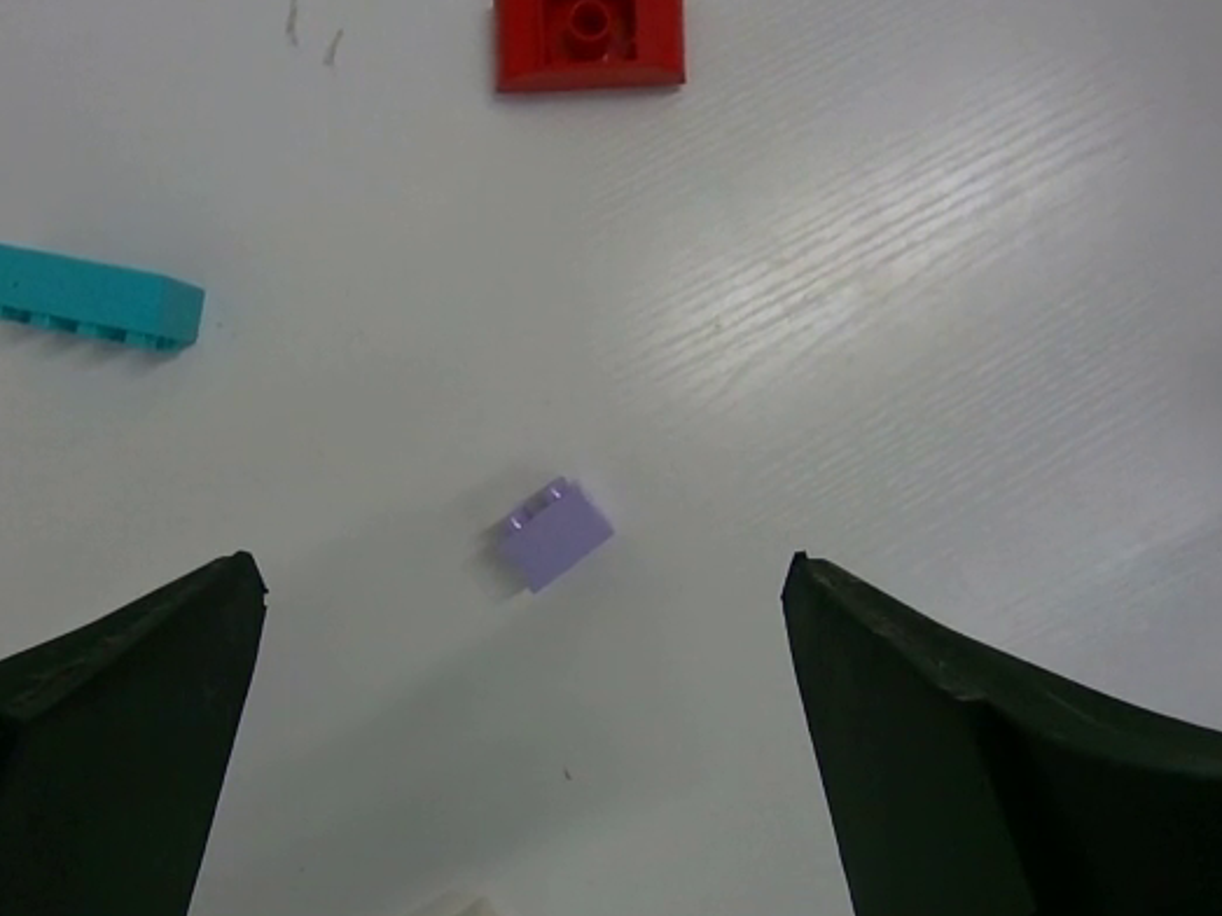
Operator: Suppose the cyan lego located at (29, 288) gets nudged to the left in the picture; would it end up more centred?
(a) no (b) yes
Robot: a
Operator: Does the cyan lego located at (29, 288) fall inside the right half of the frame?
(a) no (b) yes
Robot: a
